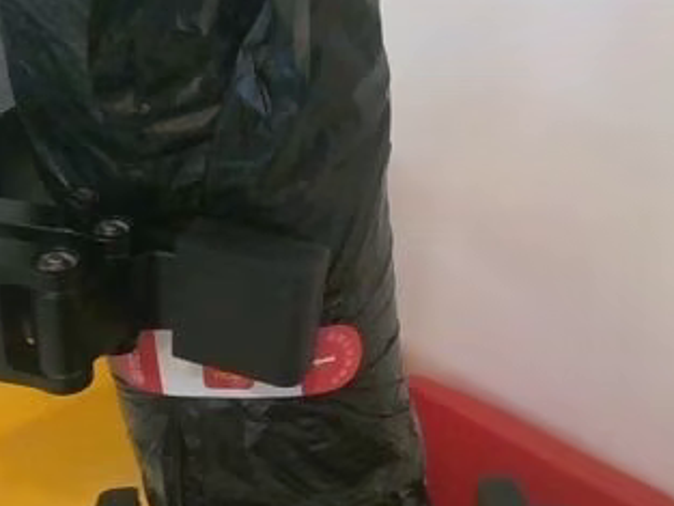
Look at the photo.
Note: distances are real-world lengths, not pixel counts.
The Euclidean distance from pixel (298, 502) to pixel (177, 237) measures 0.048 m.
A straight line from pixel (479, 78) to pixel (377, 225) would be 0.251 m long.
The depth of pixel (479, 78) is 0.355 m.
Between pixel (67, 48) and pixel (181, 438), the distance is 0.057 m.
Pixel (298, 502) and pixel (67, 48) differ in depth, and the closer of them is pixel (67, 48).
